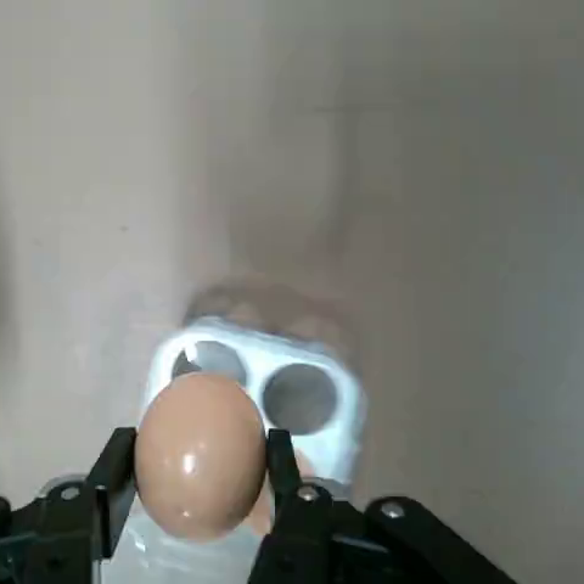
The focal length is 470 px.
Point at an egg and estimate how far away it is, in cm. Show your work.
Pixel: (200, 454)
Endpoints: (194, 371), (205, 540)
Apparent span = √((205 − 194)² + (540 − 371)²) = 169 px
Actual span ≈ 4.9 cm
Depth = focal length × actual span ÷ apparent span = 470 × 4.9 ÷ 169 = 13.6 cm
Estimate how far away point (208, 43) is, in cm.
22.9
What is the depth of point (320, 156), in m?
0.234
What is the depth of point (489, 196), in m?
0.230
